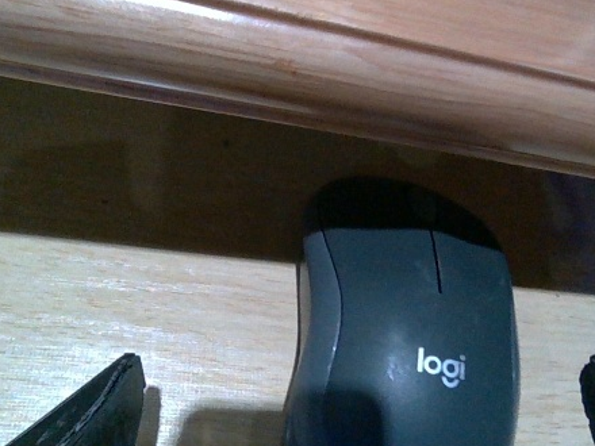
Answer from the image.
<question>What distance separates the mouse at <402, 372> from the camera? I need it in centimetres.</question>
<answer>11.3 cm</answer>
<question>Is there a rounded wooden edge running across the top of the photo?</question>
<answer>Yes, a rounded wooden edge runs across the top.</answer>
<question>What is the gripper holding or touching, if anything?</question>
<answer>The gripper does not appear to be holding or touching anything.</answer>
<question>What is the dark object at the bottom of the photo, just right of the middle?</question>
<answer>A Logi computer mouse</answer>
